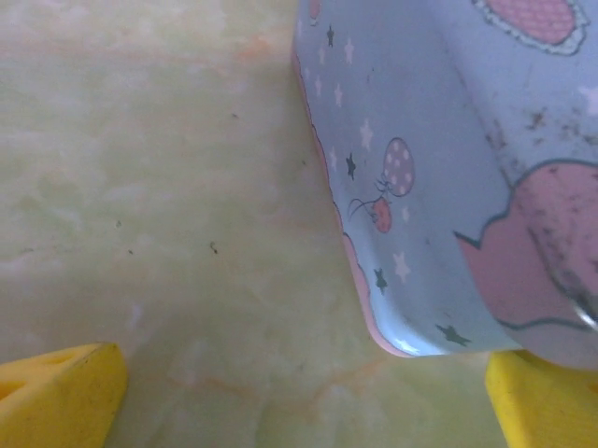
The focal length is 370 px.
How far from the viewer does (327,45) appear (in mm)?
103

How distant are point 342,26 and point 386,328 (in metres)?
0.078

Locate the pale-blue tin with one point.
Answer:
[448,187]

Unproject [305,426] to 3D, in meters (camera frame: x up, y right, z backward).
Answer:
(-0.054, 0.002, -0.098)

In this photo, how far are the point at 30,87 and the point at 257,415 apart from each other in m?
0.130

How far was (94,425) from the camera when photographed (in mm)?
83

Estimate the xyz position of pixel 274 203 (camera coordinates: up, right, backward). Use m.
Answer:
(0.006, -0.008, -0.120)

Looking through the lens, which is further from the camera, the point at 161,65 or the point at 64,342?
the point at 161,65

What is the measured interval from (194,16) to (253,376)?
0.446ft

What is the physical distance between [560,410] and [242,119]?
11.8 cm

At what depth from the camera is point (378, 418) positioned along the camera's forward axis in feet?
0.330

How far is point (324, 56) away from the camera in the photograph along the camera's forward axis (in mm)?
106

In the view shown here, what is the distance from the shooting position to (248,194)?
12.0cm

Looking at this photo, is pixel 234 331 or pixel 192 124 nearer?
pixel 234 331

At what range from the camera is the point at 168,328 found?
0.335ft

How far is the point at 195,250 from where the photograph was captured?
111 mm

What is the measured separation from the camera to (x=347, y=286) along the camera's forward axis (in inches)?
4.46

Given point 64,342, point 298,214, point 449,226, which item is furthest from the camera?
point 298,214
